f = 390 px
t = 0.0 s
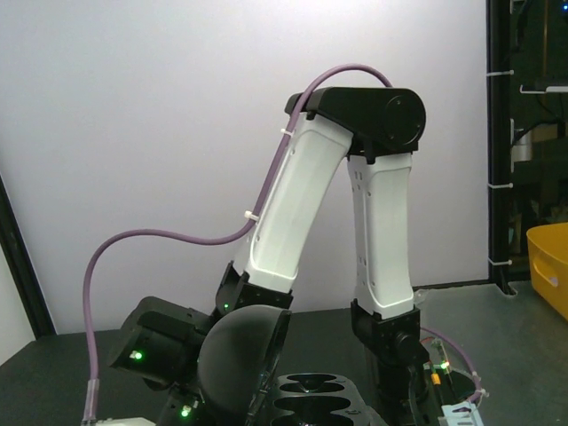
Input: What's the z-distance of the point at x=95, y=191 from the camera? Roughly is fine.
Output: From the lens, the point at x=95, y=191 is about 834mm away.
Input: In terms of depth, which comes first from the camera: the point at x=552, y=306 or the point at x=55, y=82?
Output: Out of the point at x=552, y=306 and the point at x=55, y=82, closest to the camera is the point at x=552, y=306.
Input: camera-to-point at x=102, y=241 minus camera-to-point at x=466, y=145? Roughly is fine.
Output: The point at x=102, y=241 is more remote from the camera than the point at x=466, y=145 by 142mm.
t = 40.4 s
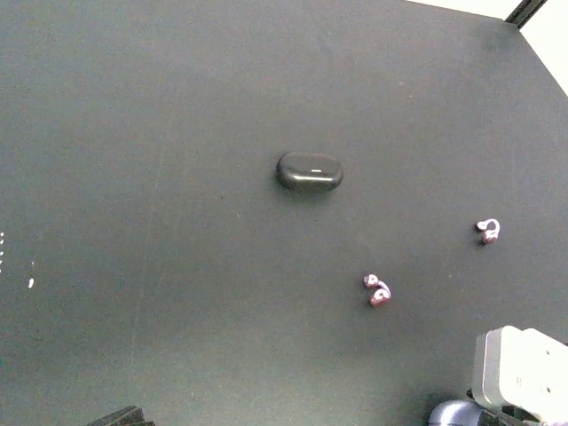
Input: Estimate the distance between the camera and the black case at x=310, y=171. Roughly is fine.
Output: The black case at x=310, y=171 lies at roughly 358mm from the camera.
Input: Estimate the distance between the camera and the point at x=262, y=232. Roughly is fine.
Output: The camera's distance to the point at x=262, y=232 comes out to 338mm.
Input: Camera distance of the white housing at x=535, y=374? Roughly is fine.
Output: In camera coordinates, the white housing at x=535, y=374 has a depth of 188mm.
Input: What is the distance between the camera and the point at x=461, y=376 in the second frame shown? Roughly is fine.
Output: Relative to the camera, the point at x=461, y=376 in the second frame shown sits at a depth of 328mm.
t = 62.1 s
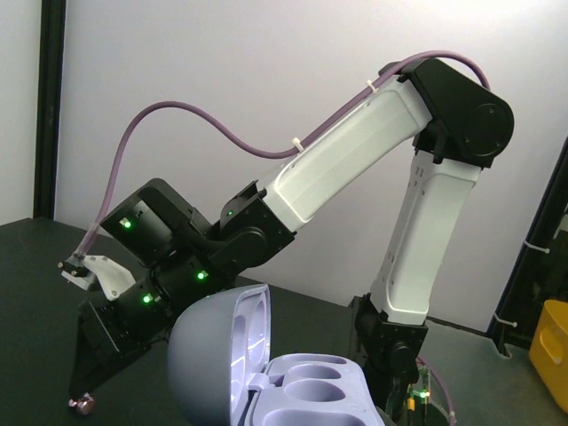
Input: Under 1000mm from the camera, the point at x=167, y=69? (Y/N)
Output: Y
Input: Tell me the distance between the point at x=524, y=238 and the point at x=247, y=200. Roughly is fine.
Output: Going straight from the point at x=524, y=238 to the point at x=247, y=200 covers 598mm.
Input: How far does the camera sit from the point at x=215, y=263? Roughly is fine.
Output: The distance from the camera to the point at x=215, y=263 is 367mm.
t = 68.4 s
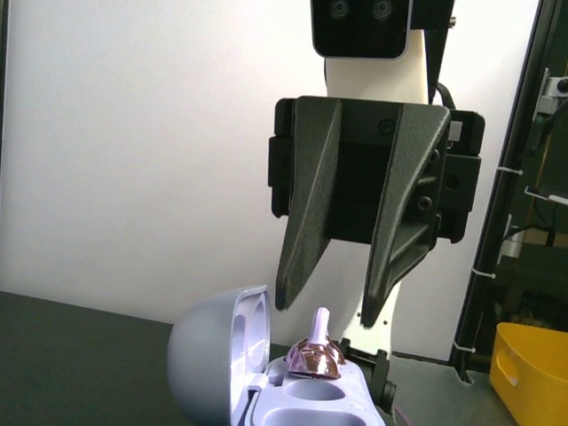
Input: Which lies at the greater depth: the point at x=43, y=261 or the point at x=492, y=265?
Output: In terms of distance to the camera, between the point at x=43, y=261 and the point at x=492, y=265 the larger belongs to the point at x=43, y=261.
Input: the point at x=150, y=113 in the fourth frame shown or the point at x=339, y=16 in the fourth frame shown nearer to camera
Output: Of the point at x=150, y=113 in the fourth frame shown and the point at x=339, y=16 in the fourth frame shown, the one in front from the camera's view is the point at x=339, y=16 in the fourth frame shown.
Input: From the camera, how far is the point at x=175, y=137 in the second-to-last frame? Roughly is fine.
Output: From where the picture was taken, the point at x=175, y=137 in the second-to-last frame is about 812mm away.
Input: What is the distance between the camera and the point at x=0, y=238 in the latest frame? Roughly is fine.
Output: Judging by eye, the point at x=0, y=238 in the latest frame is 858mm from the camera.
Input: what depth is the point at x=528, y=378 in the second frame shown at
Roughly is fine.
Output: From the lens, the point at x=528, y=378 in the second frame shown is about 186mm away.
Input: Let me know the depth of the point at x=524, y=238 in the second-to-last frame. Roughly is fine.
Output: The depth at the point at x=524, y=238 in the second-to-last frame is 707mm.
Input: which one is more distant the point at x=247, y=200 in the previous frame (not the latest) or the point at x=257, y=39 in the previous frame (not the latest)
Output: Looking at the point at x=247, y=200 in the previous frame (not the latest) and the point at x=257, y=39 in the previous frame (not the latest), the one further back is the point at x=257, y=39 in the previous frame (not the latest).
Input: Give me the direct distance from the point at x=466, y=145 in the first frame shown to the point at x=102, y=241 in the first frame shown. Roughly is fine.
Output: The real-world distance between the point at x=466, y=145 in the first frame shown and the point at x=102, y=241 in the first frame shown is approximately 789mm.
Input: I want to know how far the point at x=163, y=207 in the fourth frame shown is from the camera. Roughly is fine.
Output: The camera's distance to the point at x=163, y=207 in the fourth frame shown comes out to 805mm.
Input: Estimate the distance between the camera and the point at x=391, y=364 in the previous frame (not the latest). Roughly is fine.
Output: Measured from the camera, the point at x=391, y=364 in the previous frame (not the latest) is 429mm away.
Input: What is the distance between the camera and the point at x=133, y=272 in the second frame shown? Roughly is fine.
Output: Measured from the camera, the point at x=133, y=272 in the second frame shown is 289mm away.
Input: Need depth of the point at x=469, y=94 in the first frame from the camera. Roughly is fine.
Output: From the lens, the point at x=469, y=94 in the first frame is about 705mm away.
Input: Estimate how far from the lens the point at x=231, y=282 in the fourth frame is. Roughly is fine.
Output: From where the picture was taken, the point at x=231, y=282 in the fourth frame is about 808mm away.
